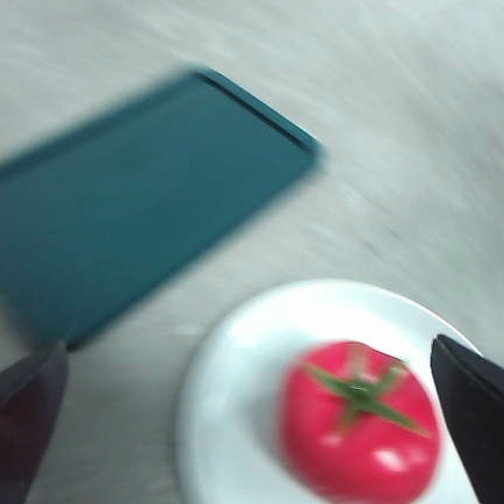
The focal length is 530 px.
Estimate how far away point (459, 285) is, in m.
0.374
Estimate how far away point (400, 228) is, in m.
0.404
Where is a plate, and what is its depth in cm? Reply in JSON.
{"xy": [231, 463], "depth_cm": 28.2}
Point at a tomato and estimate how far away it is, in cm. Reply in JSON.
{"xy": [357, 417], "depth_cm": 24.0}
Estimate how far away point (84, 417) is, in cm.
29.4
